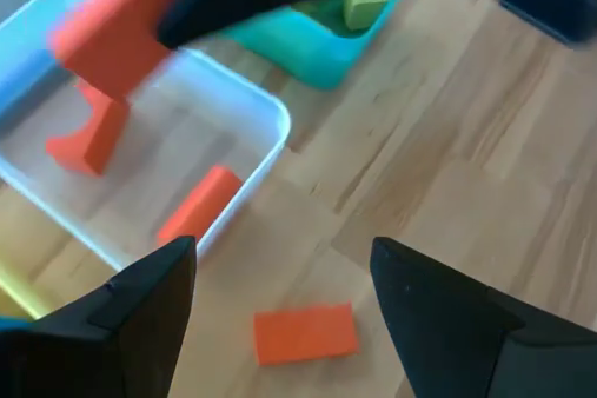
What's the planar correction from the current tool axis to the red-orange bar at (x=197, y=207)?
0.047 m left, then 0.035 m down
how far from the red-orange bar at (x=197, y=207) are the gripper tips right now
0.133 m
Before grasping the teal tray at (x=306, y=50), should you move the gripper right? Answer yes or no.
Yes
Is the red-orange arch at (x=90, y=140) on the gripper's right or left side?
Left
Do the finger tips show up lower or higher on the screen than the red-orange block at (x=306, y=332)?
Higher
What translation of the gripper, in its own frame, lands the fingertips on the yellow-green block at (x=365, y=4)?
0.075 m right, then 0.091 m up, then 0.234 m forward
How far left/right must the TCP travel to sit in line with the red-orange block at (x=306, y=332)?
0.019 m right
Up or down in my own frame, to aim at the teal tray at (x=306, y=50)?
Up
